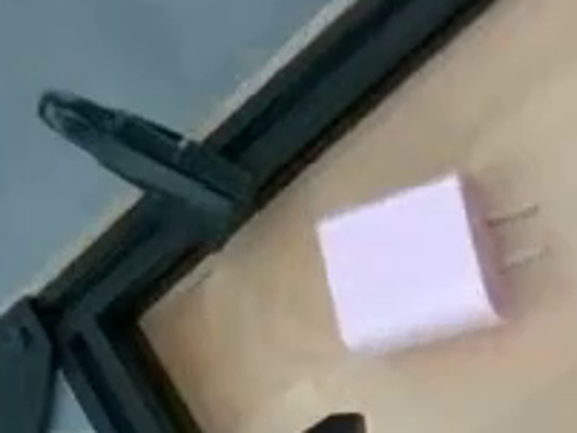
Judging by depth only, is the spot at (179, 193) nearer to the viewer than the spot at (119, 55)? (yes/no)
Yes
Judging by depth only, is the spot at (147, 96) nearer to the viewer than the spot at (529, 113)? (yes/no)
No
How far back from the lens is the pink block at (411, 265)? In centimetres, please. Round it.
24 cm
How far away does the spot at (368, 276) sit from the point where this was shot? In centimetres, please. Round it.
24 cm
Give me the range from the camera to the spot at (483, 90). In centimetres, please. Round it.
26 cm
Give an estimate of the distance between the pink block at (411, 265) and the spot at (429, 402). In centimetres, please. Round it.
4 cm
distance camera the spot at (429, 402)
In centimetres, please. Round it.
25 cm
